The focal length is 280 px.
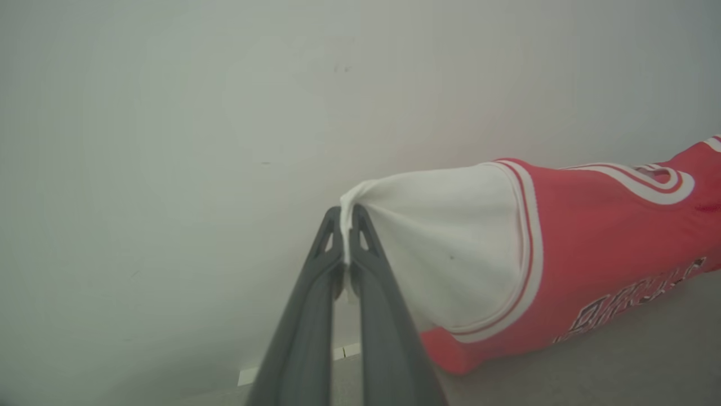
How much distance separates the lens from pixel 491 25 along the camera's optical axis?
0.30 m

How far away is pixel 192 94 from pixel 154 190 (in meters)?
0.12

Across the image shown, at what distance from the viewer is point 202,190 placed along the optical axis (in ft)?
1.07

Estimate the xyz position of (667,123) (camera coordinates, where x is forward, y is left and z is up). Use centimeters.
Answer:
(37.6, -44.7, 10.4)

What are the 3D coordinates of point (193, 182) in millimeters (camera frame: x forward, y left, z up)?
(323, 195, 14)

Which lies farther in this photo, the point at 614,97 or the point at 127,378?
the point at 127,378

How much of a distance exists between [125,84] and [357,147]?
0.829ft

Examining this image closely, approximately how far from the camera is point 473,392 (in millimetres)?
219

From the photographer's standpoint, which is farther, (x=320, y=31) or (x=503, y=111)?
(x=503, y=111)

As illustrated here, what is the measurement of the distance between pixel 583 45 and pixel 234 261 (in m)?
0.52

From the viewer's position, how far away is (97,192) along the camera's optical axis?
311 mm

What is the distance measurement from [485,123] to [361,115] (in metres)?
0.16

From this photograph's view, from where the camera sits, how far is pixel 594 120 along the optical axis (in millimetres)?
358

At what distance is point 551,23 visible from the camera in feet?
1.01

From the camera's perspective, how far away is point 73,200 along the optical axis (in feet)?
1.02

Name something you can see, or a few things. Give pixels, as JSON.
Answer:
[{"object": "garment", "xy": [591, 242]}]

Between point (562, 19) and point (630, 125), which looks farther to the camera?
point (630, 125)

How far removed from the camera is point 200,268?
1.200 feet
